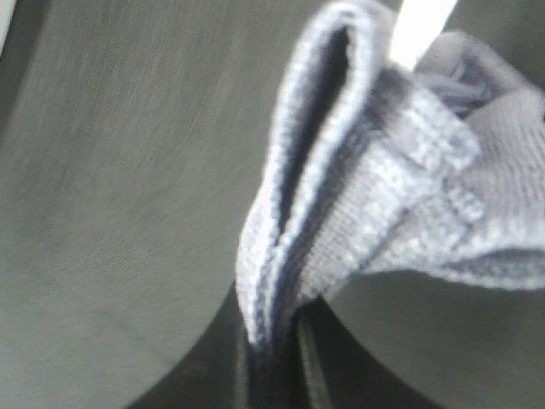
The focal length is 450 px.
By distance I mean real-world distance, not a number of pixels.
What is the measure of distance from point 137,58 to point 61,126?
0.092 meters

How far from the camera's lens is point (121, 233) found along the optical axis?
378 mm

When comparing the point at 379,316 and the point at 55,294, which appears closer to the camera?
the point at 379,316

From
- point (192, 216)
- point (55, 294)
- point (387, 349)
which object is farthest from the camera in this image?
point (55, 294)

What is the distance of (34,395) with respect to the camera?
1.299ft

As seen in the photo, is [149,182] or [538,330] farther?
[149,182]

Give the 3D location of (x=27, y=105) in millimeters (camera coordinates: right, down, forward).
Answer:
(-220, -89, 407)

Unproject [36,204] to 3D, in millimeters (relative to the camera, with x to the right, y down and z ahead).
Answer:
(-210, -1, 405)

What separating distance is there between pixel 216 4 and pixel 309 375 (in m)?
0.339

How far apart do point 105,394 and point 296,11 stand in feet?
1.095

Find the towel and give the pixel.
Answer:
(376, 198)

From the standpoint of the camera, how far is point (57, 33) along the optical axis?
1.307 feet

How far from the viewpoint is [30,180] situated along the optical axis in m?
0.407

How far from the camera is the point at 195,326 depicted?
1.136 ft

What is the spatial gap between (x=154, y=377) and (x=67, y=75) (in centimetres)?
26.4

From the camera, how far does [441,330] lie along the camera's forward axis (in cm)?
30.2

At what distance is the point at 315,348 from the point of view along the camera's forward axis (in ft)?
0.267

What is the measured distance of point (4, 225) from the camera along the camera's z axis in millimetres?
417
